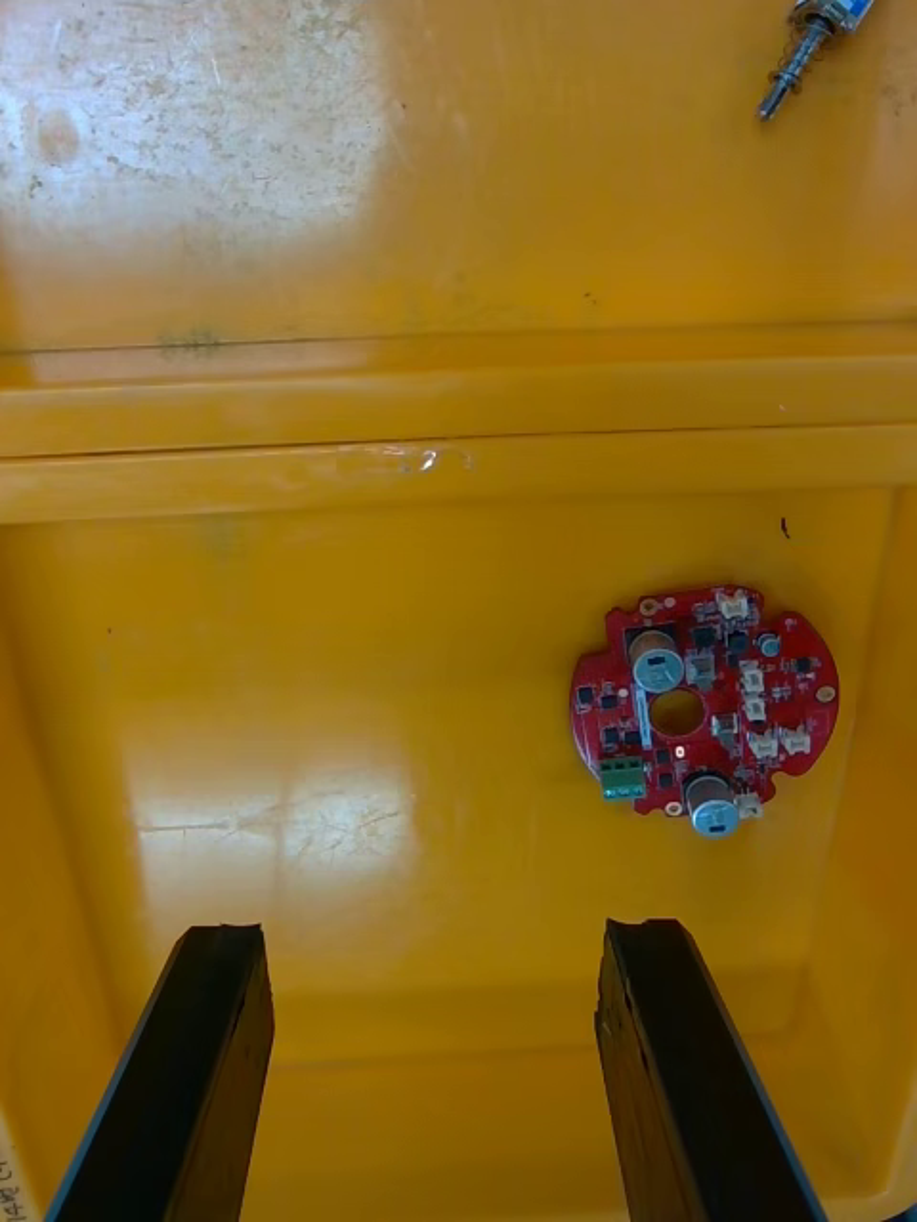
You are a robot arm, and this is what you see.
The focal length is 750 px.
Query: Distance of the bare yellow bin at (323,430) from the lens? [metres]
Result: About 0.169 m from the camera.
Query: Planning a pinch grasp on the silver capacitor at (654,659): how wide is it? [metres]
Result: Probably around 0.016 m.
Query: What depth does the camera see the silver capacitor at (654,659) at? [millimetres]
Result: Around 242 mm.
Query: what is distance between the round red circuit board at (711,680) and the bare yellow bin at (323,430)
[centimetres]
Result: Around 16.0 cm.
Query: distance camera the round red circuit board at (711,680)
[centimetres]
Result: About 25.5 cm.
